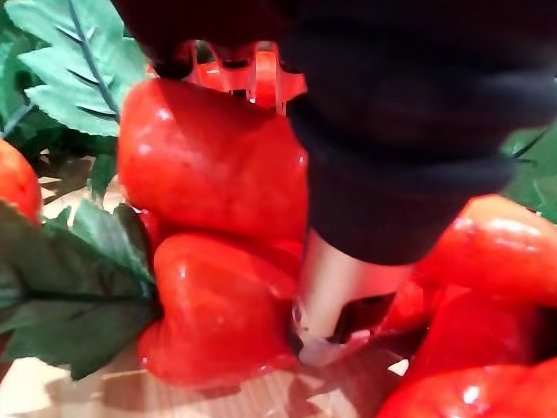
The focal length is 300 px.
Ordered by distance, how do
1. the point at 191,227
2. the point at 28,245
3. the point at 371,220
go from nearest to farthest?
the point at 371,220, the point at 28,245, the point at 191,227

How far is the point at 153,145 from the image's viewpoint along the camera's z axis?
0.330 feet

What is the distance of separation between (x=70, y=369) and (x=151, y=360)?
2.8cm

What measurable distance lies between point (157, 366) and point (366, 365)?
75 mm

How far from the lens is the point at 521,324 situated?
0.10 metres

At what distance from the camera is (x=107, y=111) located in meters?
0.15

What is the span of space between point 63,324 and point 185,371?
0.134ft

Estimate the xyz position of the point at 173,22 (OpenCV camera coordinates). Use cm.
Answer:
(-2.8, -5.0, 8.1)

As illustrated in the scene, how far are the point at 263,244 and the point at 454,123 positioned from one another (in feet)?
0.24

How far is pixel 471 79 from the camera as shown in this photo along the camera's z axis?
0.04m

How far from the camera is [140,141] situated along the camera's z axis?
0.10m

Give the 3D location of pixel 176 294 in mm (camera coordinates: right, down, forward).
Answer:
(-32, 27, 95)

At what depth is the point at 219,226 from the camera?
106mm

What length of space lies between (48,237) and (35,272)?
10 mm

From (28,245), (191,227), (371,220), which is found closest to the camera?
(371,220)

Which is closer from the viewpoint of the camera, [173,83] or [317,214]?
[317,214]

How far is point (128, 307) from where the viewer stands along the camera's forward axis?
10.1 centimetres

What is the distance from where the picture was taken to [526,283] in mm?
100

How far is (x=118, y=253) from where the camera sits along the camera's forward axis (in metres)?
0.10

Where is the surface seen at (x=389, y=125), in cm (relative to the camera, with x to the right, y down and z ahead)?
(1.8, -1.3, 4.9)

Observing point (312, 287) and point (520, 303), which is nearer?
point (312, 287)

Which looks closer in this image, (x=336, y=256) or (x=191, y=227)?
(x=336, y=256)

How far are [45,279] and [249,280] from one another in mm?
59
